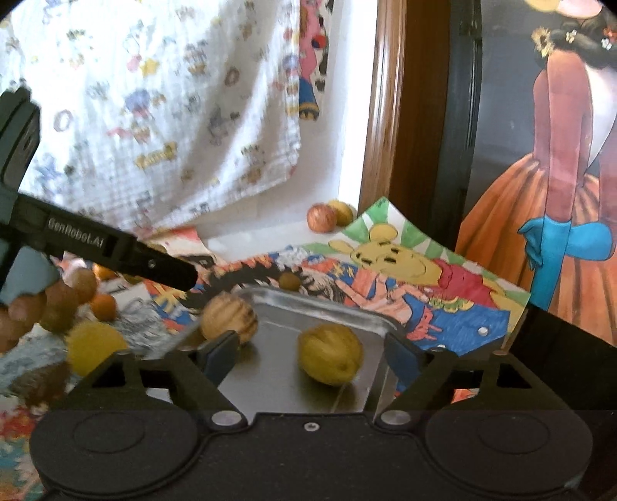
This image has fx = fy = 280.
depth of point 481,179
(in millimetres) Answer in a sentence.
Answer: Point 481,179 lies at roughly 605mm from the camera.
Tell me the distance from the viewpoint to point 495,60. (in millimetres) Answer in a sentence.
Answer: From where the picture was taken, point 495,60 is about 464mm away.
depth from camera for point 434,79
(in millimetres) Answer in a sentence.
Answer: Point 434,79 is at a depth of 559mm.
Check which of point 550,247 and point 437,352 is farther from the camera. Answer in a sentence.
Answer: Between point 550,247 and point 437,352, the object deeper in the scene is point 550,247.
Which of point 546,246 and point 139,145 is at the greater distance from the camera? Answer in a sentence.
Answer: Depth comparison of point 546,246 and point 139,145: the farther is point 546,246.
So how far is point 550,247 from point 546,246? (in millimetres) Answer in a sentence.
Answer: Point 550,247 and point 546,246 are 10mm apart.
